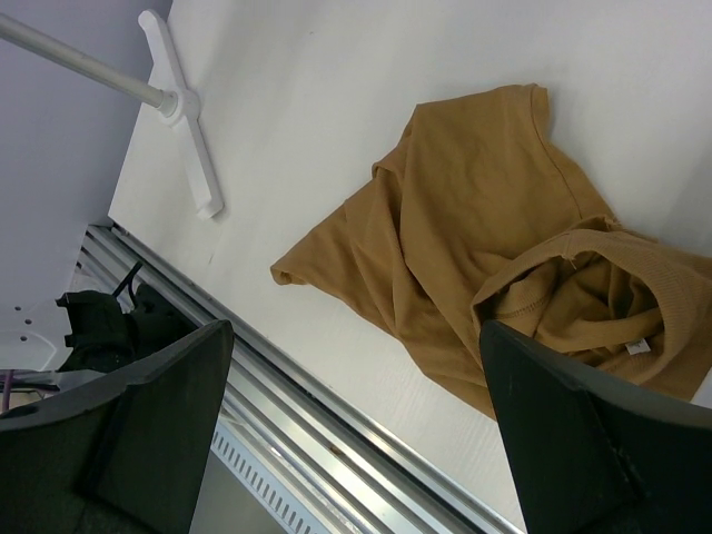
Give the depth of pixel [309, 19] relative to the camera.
19.7in
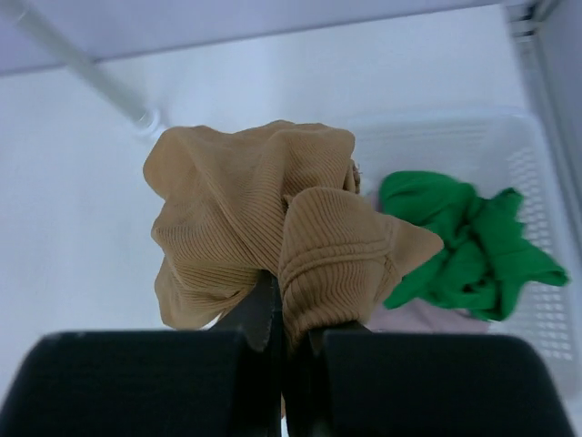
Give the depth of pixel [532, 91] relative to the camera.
21.6in
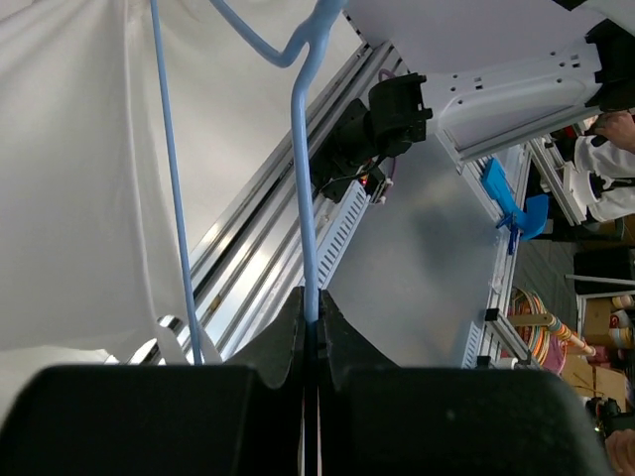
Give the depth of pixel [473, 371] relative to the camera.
1.4in
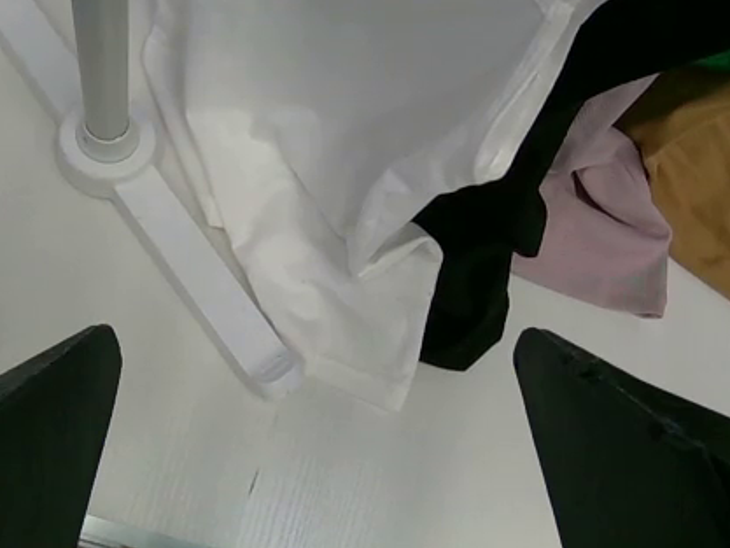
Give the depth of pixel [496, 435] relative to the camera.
17.9in
